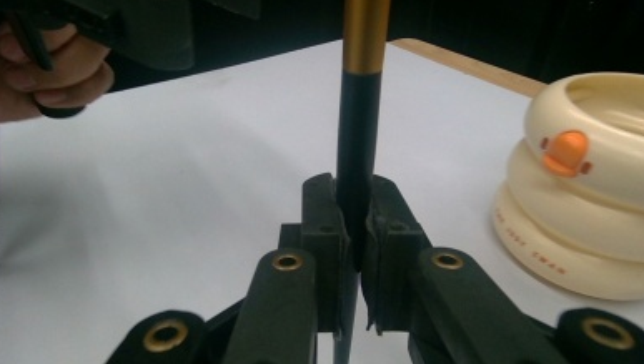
Which is the far one, the point at column 67, row 63 or the slim stick located at column 358, row 107? Format: JSON
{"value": "point at column 67, row 63"}
What's the depth of the point at column 531, row 19 in this frame, in centimetres? Format: JSON
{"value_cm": 130.1}
For this image, is the point at column 526, row 298 less than 9 centimeters away from the camera? Format: JSON
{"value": false}
Can you tell how far the point at column 401, row 275 is from the camera, in centimetres? Format: JSON
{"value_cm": 7.9}
Which is at a greater distance from the camera, the point at column 583, row 183 or the point at column 401, row 47? Format: JSON
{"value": "point at column 401, row 47"}
If I'm looking through this camera, how far away is the point at column 541, row 60, in centimetres? Format: JSON
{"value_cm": 137.0}
Give me the direct distance from the point at column 583, row 183 to the slim stick located at column 358, row 107. I need it in centimetres. Format: JSON
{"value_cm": 14.9}
